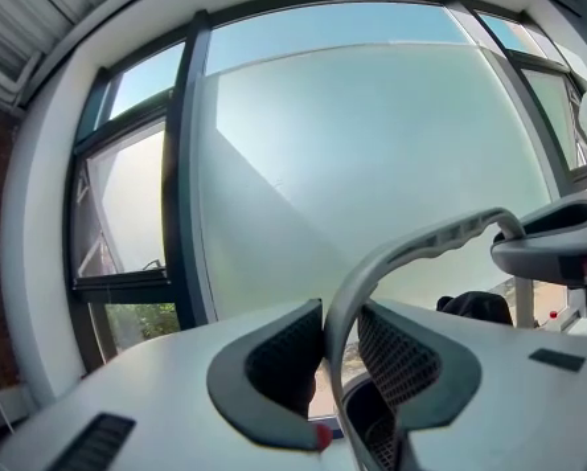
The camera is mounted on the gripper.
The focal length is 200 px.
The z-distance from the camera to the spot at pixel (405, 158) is 62cm.
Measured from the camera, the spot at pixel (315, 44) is 70cm away.
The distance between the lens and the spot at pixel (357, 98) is 65cm.
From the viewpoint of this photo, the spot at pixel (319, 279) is 67cm away.
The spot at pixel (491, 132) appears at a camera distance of 54cm.
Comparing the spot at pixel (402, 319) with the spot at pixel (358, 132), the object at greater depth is the spot at pixel (358, 132).
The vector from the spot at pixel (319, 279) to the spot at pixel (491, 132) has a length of 98cm.
